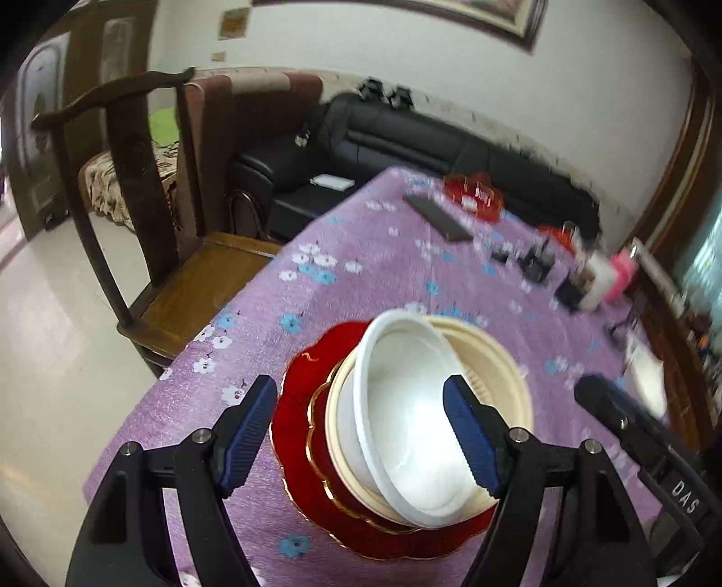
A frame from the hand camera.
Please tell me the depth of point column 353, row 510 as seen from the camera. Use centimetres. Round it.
Point column 353, row 510 sits about 15cm away.
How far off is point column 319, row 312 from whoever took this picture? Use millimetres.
Point column 319, row 312 sits about 285mm away.
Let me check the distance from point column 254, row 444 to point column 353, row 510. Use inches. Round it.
My estimate is 5in.
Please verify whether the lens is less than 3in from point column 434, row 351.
no
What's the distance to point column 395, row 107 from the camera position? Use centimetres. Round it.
It's 128cm away.
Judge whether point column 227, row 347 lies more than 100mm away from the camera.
yes
